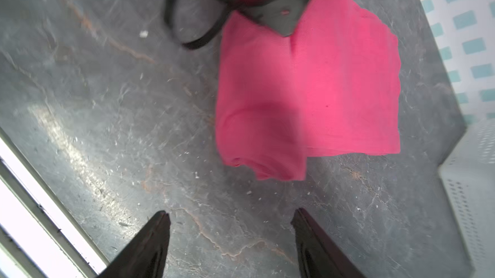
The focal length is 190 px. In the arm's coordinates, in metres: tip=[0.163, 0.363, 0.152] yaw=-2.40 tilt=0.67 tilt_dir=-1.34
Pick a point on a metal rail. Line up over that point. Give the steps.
Metal rail: at (24, 189)
Where the gripper would land: (189, 177)
Error right in the picture ≈ -0.152 m
Error up in the picture ≈ -0.003 m
Picture right, in the arm's axes = (cos(yaw), sin(yaw)) = (cos(-2.40), sin(-2.40)) = (-0.737, -0.675)
Picture up, in the arm's axes = (-sin(yaw), cos(yaw)) = (0.675, -0.737)
Move = error right × picture right + error up × picture up = -0.152 × (-0.737, -0.675) + (-0.003) × (0.675, -0.737) = (0.110, 0.105) m
New position = tip + move = (0.163, 0.363) + (0.110, 0.105) = (0.273, 0.468) m
Distance to move = √(0.110² + 0.105²) = 0.152 m
Lined up before the move (within 0.02 m)? 0.152 ≥ 0.02, so no
